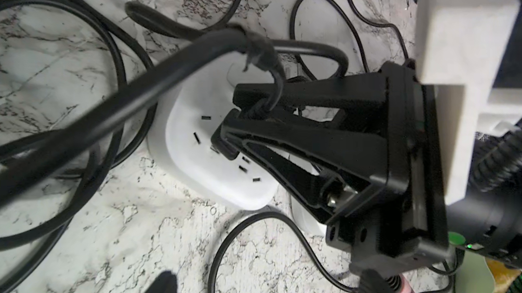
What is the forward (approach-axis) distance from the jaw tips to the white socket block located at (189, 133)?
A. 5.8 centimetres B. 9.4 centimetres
B
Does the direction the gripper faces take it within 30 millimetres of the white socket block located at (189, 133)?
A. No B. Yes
A
